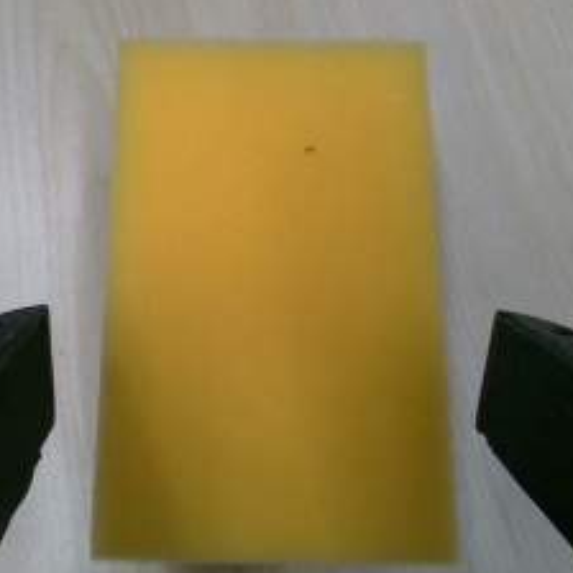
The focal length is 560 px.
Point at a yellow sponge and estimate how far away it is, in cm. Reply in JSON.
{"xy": [274, 459], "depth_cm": 10.6}
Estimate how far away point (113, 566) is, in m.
0.135
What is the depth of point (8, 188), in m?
0.153
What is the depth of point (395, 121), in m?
0.119
